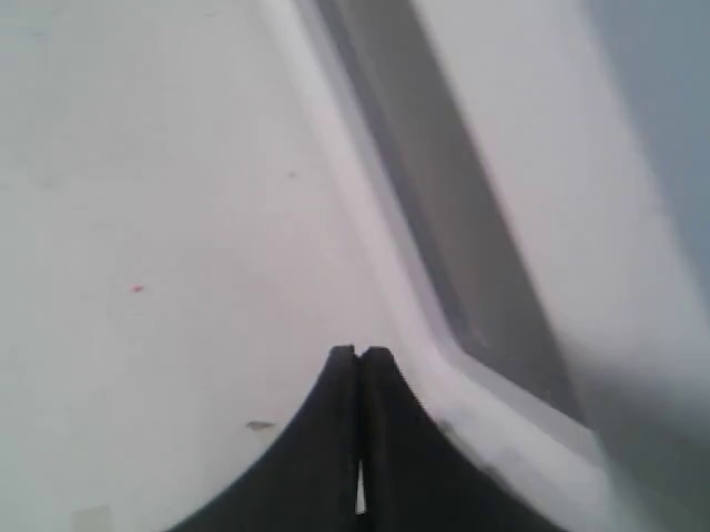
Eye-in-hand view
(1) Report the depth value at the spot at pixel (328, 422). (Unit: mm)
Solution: 85
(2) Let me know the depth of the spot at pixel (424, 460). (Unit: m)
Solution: 0.075
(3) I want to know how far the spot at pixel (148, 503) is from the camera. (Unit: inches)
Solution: 12.3
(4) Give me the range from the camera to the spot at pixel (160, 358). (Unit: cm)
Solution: 31.5
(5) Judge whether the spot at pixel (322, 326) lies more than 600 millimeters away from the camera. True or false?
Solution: false
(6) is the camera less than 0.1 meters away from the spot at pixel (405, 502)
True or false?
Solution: true
